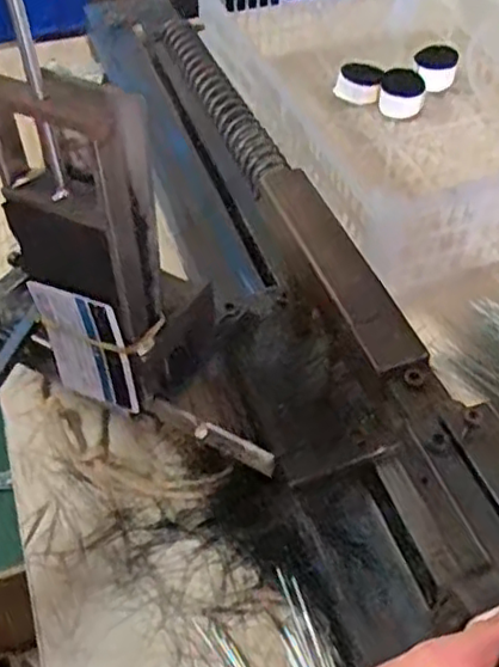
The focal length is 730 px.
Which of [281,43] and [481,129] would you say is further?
[281,43]

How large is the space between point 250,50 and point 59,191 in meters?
0.516

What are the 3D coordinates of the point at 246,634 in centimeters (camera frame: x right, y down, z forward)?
(-0.1, 17.0, 42.7)

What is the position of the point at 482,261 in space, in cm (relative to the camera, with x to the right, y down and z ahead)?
(19.7, -6.1, 60.1)

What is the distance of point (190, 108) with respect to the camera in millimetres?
645

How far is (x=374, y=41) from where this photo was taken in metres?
0.825

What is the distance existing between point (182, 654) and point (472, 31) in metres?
0.658

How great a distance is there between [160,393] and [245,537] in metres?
0.107

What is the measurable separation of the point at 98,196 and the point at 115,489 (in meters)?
0.231

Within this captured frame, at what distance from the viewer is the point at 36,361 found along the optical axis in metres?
0.478

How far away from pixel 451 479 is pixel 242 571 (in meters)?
0.183

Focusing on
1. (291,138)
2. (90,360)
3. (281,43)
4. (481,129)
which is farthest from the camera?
(281,43)

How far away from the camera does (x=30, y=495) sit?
48.2 cm

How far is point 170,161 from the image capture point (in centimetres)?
60.9

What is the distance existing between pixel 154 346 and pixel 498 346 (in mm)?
275

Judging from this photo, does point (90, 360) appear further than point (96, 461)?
No

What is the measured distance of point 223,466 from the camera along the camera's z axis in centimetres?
47.9

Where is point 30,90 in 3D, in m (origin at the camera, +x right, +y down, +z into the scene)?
(-0.090, -0.100, 0.298)

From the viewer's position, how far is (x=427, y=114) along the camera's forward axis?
72.9cm

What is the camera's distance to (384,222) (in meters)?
0.527

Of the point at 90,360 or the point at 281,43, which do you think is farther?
the point at 281,43

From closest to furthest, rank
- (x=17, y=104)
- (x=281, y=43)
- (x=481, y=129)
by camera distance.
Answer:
(x=17, y=104) < (x=481, y=129) < (x=281, y=43)

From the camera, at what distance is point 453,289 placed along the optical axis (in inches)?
23.77
